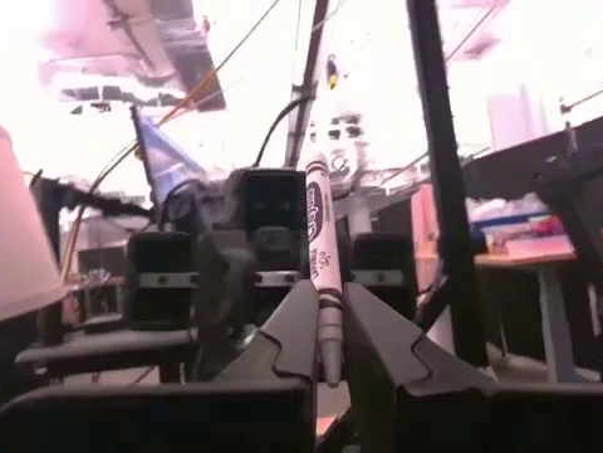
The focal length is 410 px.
* **the point at x=308, y=330 vs the point at x=50, y=69 closest:** the point at x=308, y=330
* **nearer to lens (the point at x=16, y=234 / the point at x=196, y=118):** the point at x=16, y=234
* **the point at x=513, y=171 camera distance:** 3.0 m
* **the point at x=475, y=84 depth (from camera):** 3.8 m
* **the point at x=513, y=171 to the point at x=16, y=234 straight line:** 3.2 m
* **camera range to the point at x=180, y=346:** 0.9 m
